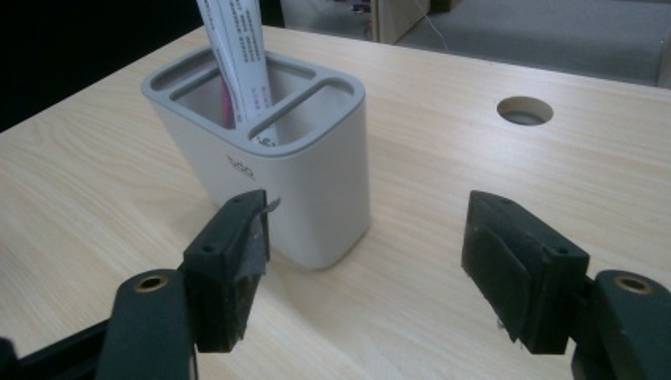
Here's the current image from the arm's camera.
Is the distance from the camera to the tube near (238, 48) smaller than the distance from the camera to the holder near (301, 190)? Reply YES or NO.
NO.
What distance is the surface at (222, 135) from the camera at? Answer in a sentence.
The camera is 17.7 centimeters from the surface at (222, 135).
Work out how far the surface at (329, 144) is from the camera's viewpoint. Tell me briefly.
Looks like 17.0 centimeters.
